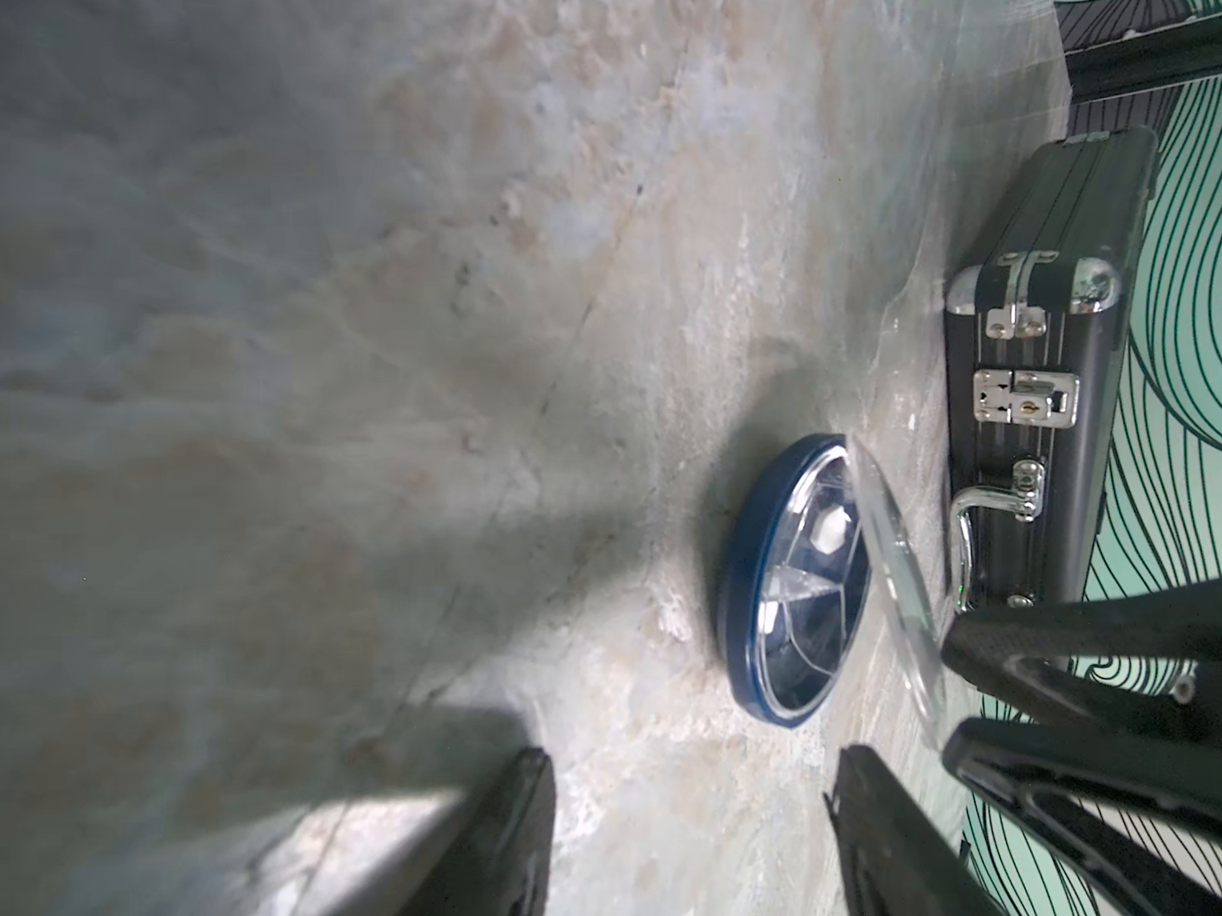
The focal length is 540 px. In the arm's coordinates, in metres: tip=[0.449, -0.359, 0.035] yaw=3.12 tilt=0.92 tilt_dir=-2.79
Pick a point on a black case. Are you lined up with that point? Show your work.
Black case: pixel (1040, 285)
Going straight down, the gripper lands at: (601, 705)
Gap right in the picture ≈ 0.208 m
Gap up in the picture ≈ 0.094 m
Picture right, in the arm's axes = (cos(yaw), sin(yaw)) = (cos(3.12), sin(3.12)) = (-1.000, 0.022)
Picture up, in the arm's axes = (-sin(yaw), cos(yaw)) = (-0.022, -1.000)
Move = gap right × picture right + gap up × picture up = 0.208 × (-1.000, 0.022) + 0.094 × (-0.022, -1.000) = (-0.210, -0.089) m
Target = tip + move = (0.449, -0.359) + (-0.210, -0.089) = (0.239, -0.448) m
Distance to move = √((-0.210)² + (-0.089)²) = 0.228 m
Lined up (within 0.02 m)? 0.228 ≥ 0.02, so no
